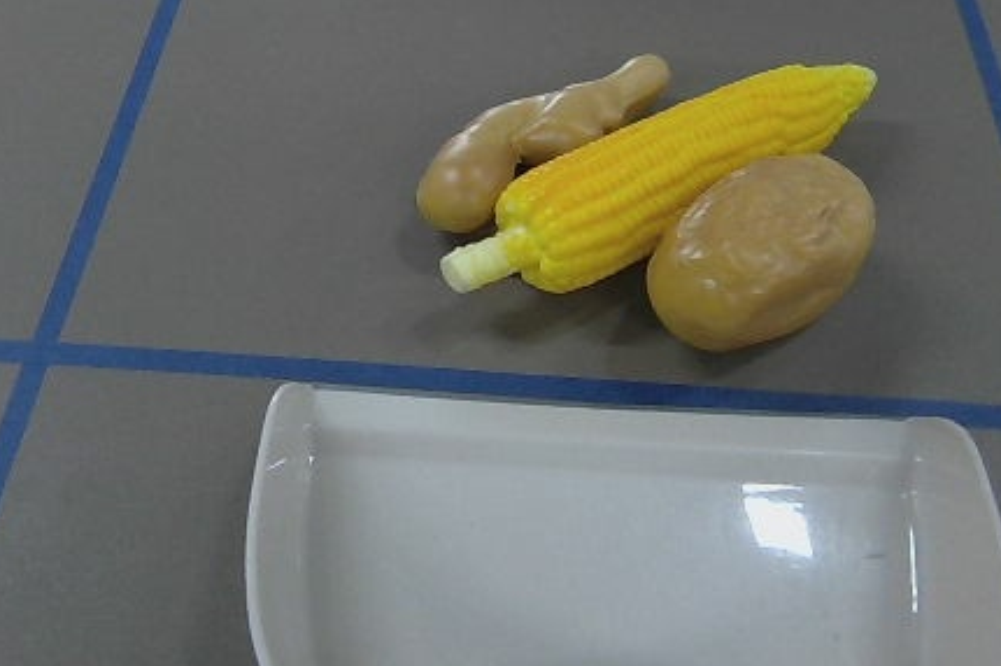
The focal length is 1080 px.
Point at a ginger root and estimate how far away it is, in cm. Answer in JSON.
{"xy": [529, 129], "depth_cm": 44.5}
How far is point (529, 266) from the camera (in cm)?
40.8
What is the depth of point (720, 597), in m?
0.35
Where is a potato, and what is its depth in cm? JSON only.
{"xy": [767, 250], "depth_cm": 37.4}
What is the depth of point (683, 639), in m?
0.34
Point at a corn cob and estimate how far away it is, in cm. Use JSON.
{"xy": [585, 215], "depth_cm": 39.7}
